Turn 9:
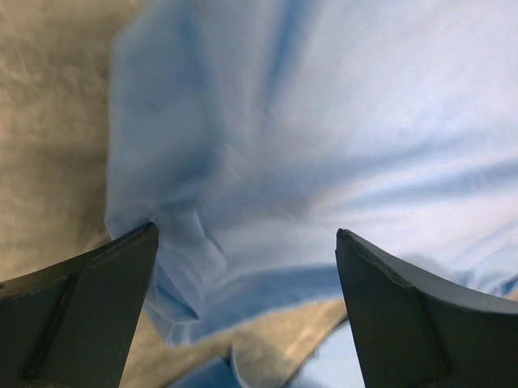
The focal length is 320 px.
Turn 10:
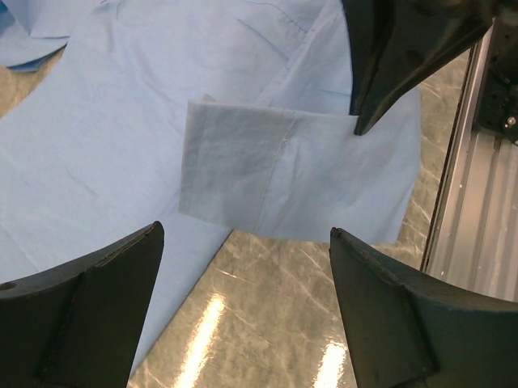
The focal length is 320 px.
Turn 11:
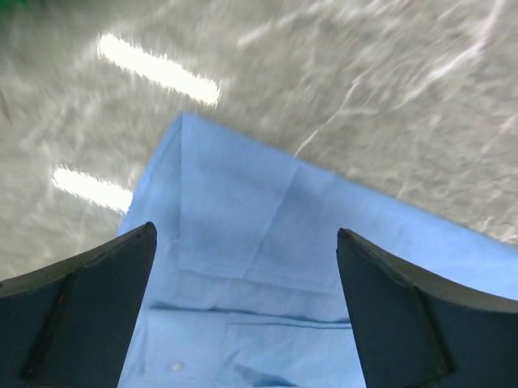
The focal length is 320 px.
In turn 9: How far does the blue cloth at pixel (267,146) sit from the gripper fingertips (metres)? 0.049 m.
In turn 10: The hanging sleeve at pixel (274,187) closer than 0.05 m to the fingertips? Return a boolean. False
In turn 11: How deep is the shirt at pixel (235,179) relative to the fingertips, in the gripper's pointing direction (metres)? 0.068 m.
